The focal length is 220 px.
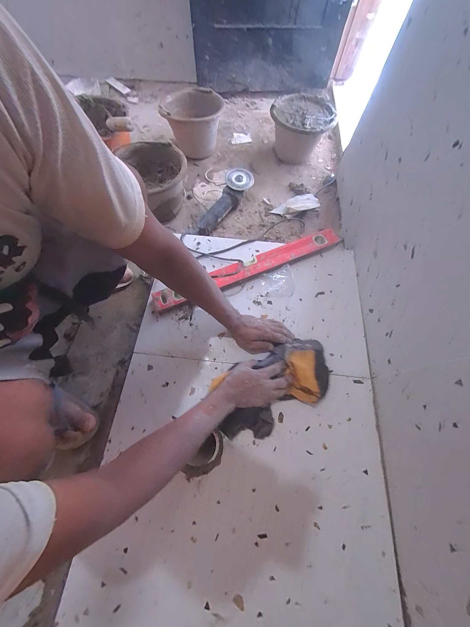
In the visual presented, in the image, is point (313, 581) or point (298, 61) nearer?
point (313, 581)

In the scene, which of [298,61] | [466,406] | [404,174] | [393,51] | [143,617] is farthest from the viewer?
[298,61]

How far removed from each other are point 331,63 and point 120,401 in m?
1.779

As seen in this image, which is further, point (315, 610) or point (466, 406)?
point (315, 610)

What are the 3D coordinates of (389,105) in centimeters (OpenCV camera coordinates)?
(44.5, -60.2, 63.1)

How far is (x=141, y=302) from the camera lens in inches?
25.36

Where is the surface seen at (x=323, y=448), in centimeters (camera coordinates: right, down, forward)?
(19.4, 29.9, 48.2)

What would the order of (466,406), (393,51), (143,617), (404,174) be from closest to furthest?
(466,406) < (143,617) < (404,174) < (393,51)

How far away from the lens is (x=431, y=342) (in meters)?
0.392

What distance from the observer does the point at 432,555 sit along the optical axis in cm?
34.4

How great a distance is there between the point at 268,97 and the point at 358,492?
170.0cm

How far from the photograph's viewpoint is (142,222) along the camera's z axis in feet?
0.924

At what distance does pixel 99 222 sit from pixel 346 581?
0.706m

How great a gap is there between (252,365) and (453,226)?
0.438 m

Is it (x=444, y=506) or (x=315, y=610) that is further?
(x=315, y=610)

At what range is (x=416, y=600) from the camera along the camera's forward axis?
1.192 feet

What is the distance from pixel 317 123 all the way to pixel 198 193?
20.41 inches

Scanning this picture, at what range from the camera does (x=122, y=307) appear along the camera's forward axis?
2.095 feet

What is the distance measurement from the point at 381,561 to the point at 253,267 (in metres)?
0.678

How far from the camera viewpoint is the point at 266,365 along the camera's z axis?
0.490 meters

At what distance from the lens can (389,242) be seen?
524 mm

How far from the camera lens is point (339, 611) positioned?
38.2 cm

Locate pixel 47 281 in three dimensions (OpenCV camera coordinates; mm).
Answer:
(-321, -55, 374)
